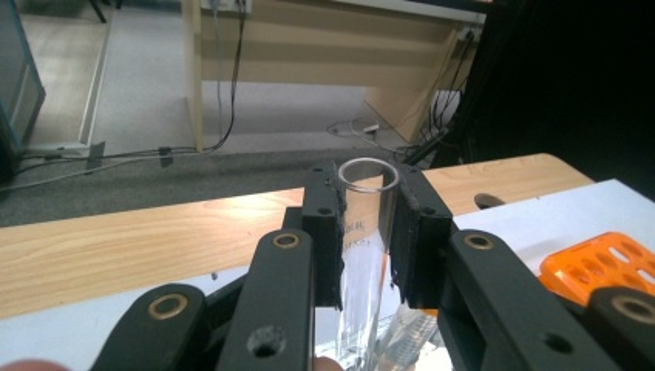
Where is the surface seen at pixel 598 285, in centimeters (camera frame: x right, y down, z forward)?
(20.4, 7.5, 24.9)

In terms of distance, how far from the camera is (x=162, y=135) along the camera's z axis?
61.92 inches

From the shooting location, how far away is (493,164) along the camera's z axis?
20.49 inches

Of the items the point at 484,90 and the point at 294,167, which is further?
the point at 294,167

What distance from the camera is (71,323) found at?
7.99 inches

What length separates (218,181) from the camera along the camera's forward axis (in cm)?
138.3

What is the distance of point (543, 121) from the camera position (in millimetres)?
1230

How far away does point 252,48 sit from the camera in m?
1.328

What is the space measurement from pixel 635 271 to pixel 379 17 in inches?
56.42

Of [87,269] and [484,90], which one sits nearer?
[87,269]

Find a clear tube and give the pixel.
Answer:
(363,255)

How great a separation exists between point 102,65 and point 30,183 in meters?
1.157

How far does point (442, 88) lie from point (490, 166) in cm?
141.3

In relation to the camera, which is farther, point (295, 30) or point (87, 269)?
point (295, 30)

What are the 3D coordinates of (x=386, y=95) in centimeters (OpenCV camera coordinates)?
(37.4, -56.7, 209.9)

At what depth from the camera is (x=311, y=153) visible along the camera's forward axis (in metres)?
1.678

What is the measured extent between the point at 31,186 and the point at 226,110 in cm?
83.4

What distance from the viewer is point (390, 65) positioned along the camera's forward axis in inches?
64.68
